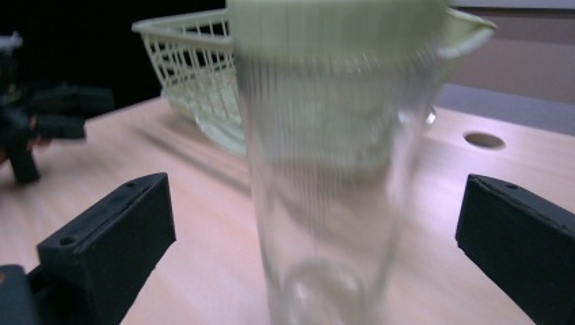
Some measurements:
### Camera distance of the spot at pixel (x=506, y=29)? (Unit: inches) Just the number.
49.2

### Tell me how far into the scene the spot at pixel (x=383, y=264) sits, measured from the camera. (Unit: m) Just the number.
0.254

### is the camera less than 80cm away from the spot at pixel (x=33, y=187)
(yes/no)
Yes.

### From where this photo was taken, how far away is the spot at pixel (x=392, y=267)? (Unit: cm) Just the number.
25.1

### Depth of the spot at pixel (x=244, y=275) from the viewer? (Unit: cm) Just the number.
24.9

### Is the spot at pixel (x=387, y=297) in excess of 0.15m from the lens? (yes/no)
Yes.

